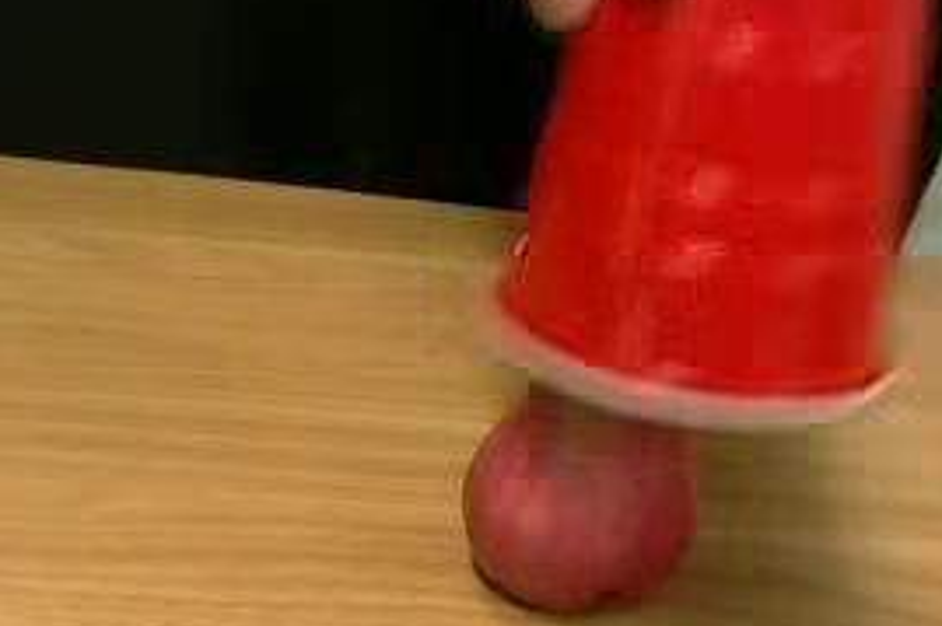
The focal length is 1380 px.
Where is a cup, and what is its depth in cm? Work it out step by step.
Location: (719, 187)
Edges: (557, 91), (916, 130)
Span in the image = sqrt((916 - 557)^2 + (130 - 91)^2) = 361 px
Physical span ≈ 7.4 cm
Depth = focal length * physical span / span in the image = 1380 * 7.4 / 361 = 28.3 cm
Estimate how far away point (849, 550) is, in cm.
40.9
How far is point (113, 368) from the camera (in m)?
0.453
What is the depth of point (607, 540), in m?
0.347
